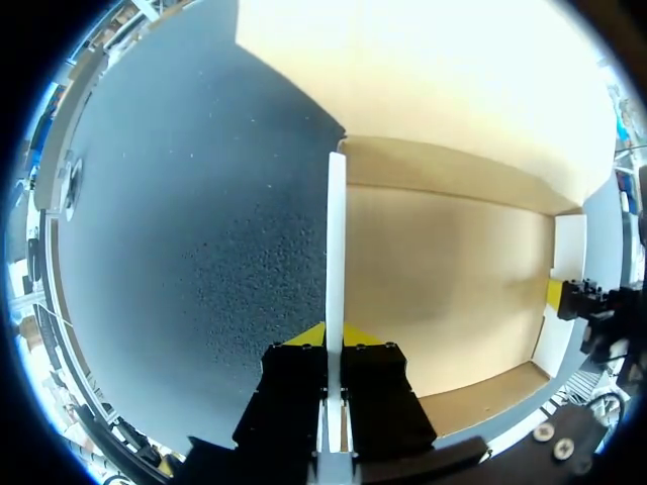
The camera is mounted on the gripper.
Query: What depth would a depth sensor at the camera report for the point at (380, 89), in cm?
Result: 10.4
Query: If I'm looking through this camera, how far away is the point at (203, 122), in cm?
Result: 10.6
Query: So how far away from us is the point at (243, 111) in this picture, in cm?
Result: 10.6
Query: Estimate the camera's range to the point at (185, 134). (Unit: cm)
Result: 10.6
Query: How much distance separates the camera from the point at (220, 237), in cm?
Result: 11.0
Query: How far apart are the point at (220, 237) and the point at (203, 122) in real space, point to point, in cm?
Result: 8.3
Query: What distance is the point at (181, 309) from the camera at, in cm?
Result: 11.3
